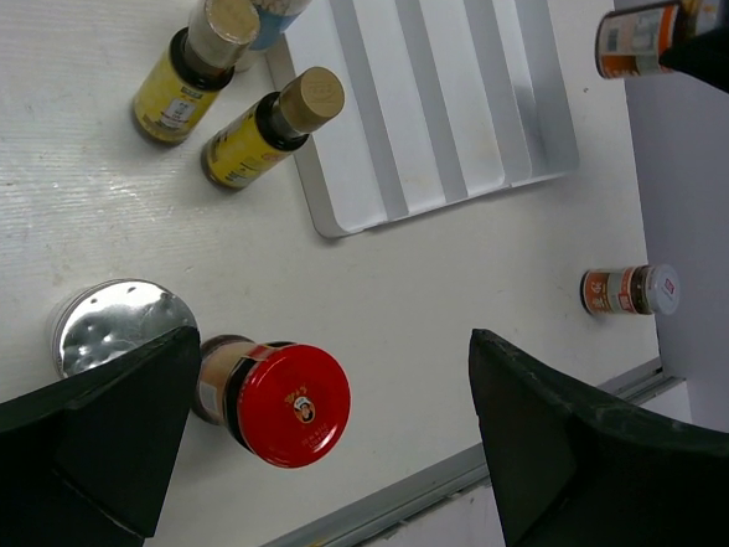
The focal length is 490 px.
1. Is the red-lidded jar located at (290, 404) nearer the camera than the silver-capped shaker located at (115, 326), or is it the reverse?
The silver-capped shaker
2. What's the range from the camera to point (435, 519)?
47.5 cm
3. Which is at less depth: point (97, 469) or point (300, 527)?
Point (97, 469)
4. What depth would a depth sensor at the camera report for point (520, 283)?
57.7 cm
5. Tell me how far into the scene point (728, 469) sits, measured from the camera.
4.7 cm
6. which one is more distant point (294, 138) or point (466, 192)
Point (466, 192)
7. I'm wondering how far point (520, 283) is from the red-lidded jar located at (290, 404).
39.5 cm
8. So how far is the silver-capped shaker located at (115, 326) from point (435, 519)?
39.4 cm
